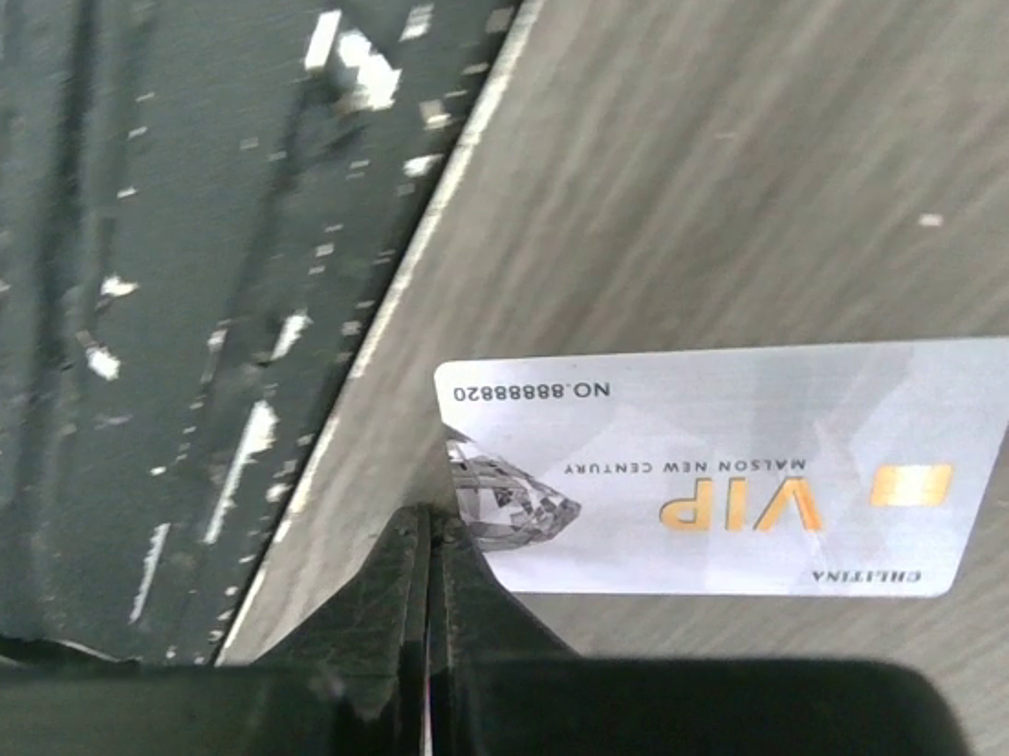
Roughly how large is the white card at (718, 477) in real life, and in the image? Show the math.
Actual span ≈ 8.5 cm
Opposite edges: (459, 489), (993, 465)
Span in pixels = √((993 - 459)² + (489 - 465)²) = 535 px
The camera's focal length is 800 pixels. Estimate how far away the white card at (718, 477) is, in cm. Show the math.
Distance = focal length · actual span / span in pixels = 800 · 8.5 / 535 = 12.7 cm
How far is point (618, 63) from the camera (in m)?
0.095
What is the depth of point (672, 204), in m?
0.105
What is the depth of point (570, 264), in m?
0.112
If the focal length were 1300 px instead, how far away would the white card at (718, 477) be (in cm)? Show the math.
Distance = focal length · actual span / span in pixels = 1300 · 8.5 / 535 = 20.7 cm
